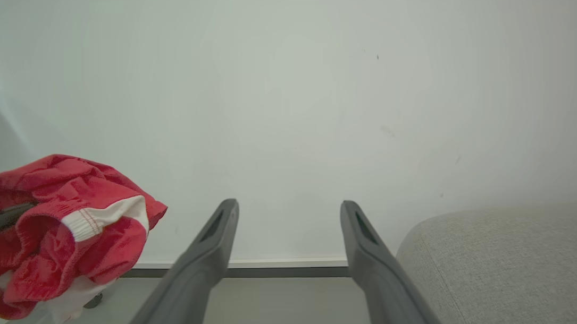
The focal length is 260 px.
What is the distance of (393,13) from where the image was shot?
0.54 meters

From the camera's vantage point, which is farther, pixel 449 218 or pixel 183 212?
pixel 183 212

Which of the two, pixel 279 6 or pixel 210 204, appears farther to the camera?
pixel 210 204

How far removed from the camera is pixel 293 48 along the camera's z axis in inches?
23.35

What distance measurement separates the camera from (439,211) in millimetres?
645

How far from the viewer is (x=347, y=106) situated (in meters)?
0.61

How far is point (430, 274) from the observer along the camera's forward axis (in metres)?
0.33

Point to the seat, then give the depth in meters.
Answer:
(527, 276), 0.252 meters

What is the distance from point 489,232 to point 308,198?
1.394ft

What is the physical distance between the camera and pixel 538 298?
225 mm

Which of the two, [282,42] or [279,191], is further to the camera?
[279,191]

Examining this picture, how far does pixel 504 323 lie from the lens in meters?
0.22

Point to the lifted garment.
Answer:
(59, 229)

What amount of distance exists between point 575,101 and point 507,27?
0.22 meters

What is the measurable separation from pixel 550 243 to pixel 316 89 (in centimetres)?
48.9

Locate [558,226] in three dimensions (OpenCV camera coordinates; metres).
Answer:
(0.350, 0.081, 0.306)

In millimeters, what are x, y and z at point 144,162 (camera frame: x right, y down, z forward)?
(-410, 1, 743)

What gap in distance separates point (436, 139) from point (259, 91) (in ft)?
1.41

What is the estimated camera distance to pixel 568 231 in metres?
0.29
